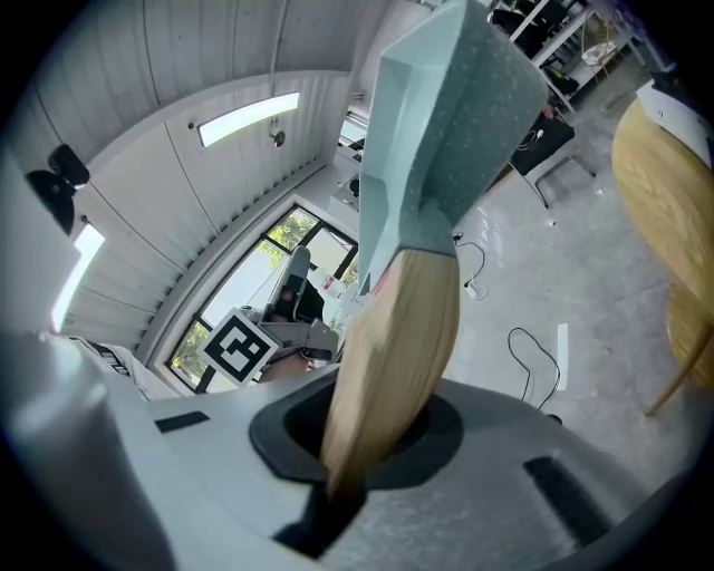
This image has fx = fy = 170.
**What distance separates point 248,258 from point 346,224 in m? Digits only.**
1.81

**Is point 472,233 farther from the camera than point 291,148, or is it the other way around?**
point 291,148

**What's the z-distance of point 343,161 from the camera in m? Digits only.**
3.66

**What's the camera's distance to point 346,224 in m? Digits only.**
2.92

